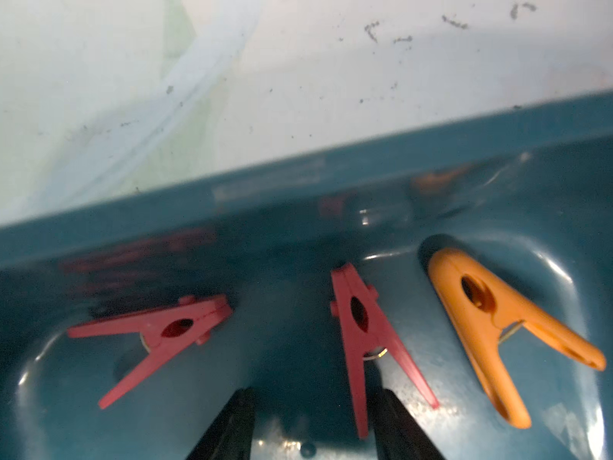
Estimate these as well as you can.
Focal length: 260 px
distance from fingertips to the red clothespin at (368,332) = 0.030m
